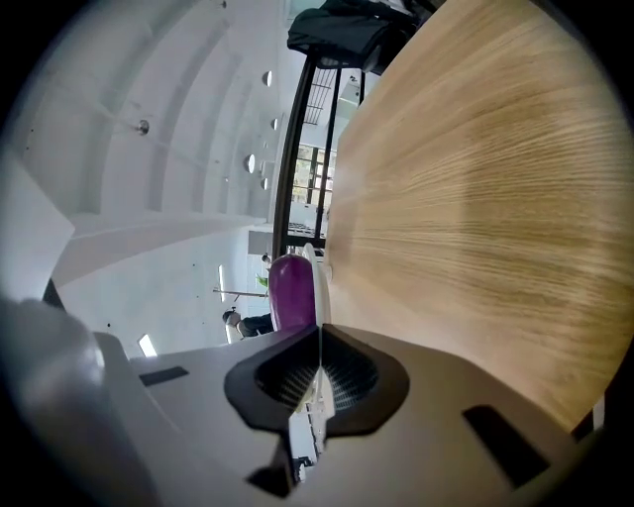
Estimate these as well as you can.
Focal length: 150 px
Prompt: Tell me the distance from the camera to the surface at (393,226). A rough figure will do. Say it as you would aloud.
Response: Ten inches

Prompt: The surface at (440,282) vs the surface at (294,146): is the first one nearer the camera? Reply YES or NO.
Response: YES

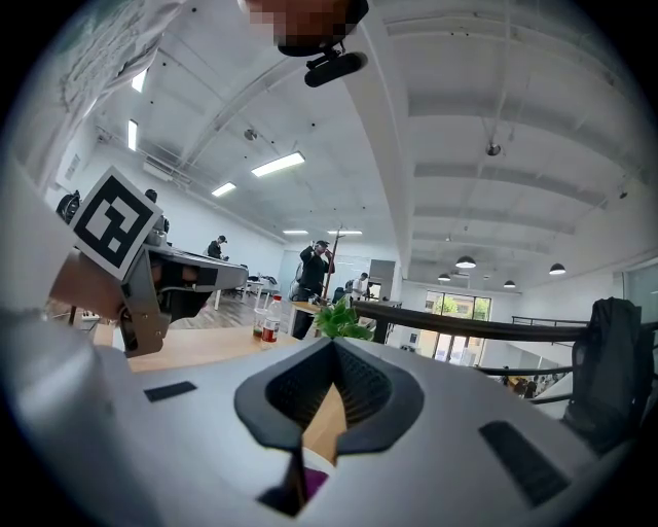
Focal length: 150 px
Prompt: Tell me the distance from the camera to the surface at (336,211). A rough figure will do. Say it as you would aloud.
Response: One hundred eighty-six inches

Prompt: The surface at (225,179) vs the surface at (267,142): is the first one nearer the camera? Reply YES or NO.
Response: NO

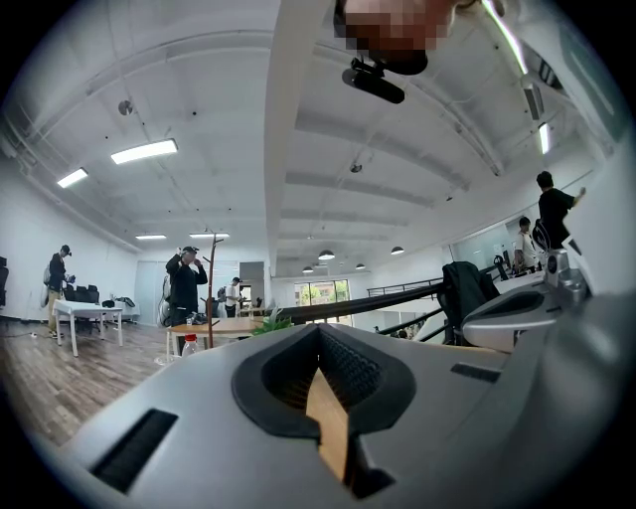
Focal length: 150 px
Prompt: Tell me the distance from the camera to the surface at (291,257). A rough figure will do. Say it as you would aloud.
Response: Two hundred fifty inches

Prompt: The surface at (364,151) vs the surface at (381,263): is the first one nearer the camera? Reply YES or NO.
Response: YES

